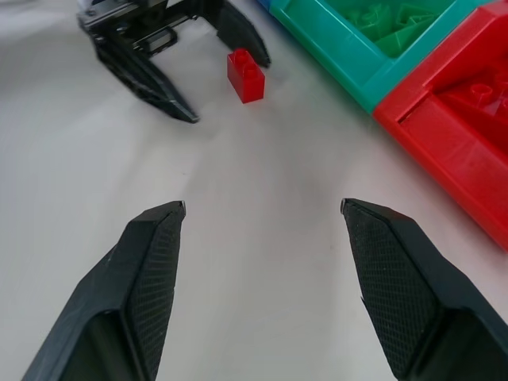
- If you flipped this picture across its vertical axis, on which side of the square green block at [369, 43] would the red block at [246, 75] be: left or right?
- Right.
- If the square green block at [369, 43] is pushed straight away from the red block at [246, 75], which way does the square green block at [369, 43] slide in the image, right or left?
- Right.
